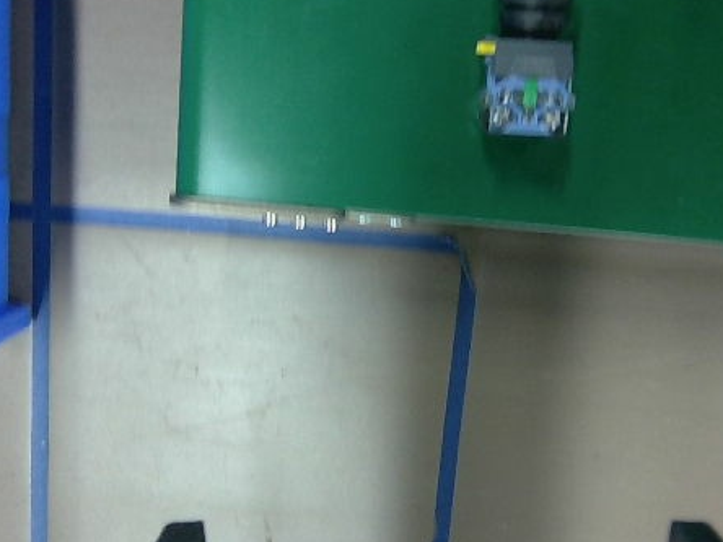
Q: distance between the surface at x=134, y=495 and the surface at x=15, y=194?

Approximately 18.7 cm

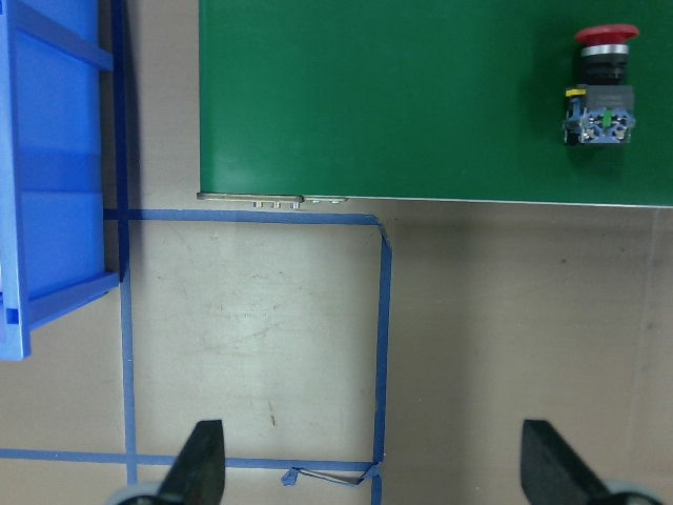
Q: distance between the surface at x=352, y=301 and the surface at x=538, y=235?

Approximately 17.8 cm

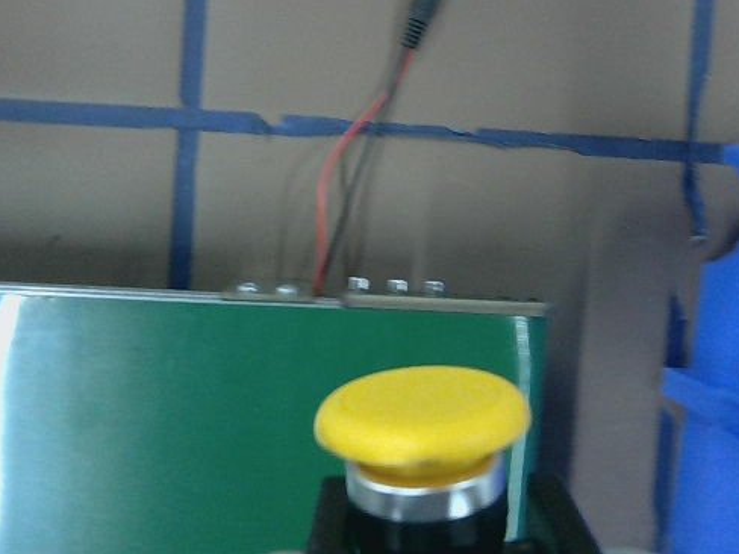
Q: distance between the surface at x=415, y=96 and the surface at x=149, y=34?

Approximately 12.4 cm

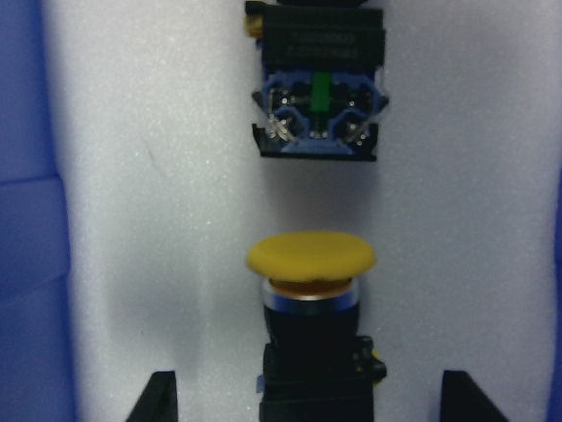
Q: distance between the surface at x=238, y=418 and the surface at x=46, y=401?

Approximately 6.5 cm

